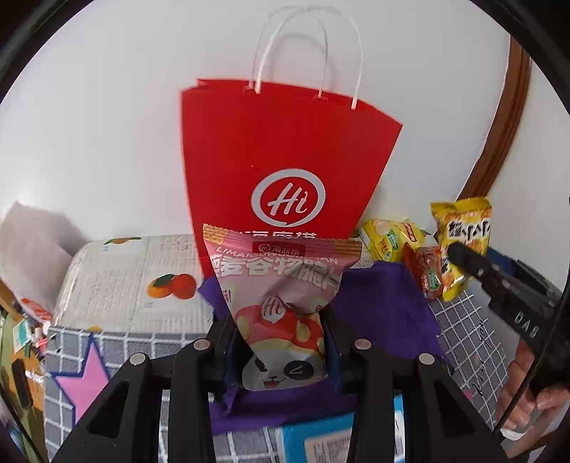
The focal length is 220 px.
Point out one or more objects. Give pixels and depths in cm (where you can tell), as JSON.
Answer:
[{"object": "checked cover", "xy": [470, 338]}, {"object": "red paper bag", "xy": [285, 160], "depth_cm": 20.4}, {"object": "pink panda snack pack", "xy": [281, 296], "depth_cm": 8.8}, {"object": "blue box", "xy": [321, 442]}]

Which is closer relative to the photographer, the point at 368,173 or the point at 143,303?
the point at 368,173

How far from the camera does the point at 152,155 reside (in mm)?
266

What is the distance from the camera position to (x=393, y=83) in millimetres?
245

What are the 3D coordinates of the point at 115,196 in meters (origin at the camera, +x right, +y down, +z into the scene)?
(-0.288, -0.090, 0.293)

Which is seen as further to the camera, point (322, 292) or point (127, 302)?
point (127, 302)

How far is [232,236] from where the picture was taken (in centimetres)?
10.1

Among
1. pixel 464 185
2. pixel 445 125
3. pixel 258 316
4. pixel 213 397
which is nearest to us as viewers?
pixel 258 316

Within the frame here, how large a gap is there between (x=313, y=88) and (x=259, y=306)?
0.283 metres

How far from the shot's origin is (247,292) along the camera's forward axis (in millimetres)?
87

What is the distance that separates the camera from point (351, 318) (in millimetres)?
311

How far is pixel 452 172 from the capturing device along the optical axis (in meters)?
0.414

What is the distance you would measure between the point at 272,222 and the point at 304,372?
0.205 m

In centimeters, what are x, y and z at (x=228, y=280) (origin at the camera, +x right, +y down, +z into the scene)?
(-2.2, 1.4, 9.0)

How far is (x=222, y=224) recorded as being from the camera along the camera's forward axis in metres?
0.256

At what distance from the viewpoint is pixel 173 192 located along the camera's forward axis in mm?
325

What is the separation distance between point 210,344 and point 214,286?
0.215 metres

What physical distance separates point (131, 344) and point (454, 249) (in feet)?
1.223
